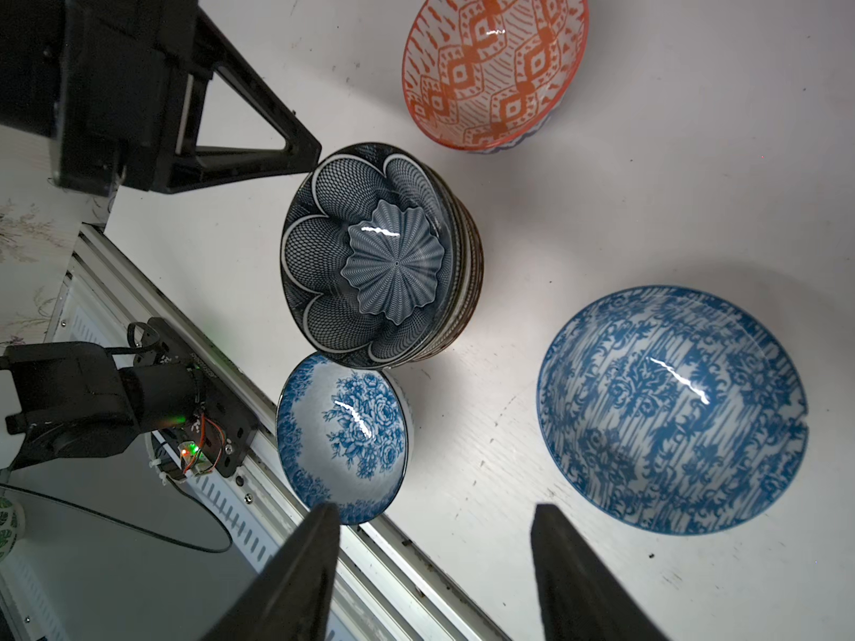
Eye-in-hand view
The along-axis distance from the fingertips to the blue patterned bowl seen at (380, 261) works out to 17 centimeters.
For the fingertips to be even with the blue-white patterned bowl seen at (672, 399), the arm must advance 11 centimeters.
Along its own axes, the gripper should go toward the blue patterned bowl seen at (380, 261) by 3 centimeters left and 1 centimeter up.
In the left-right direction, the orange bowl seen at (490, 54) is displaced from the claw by 4 centimeters right.
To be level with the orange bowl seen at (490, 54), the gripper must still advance 26 centimeters.
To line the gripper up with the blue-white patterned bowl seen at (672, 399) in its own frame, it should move 15 centimeters right and 5 centimeters down.
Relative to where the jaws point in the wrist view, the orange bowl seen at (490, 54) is 13 centimeters up.
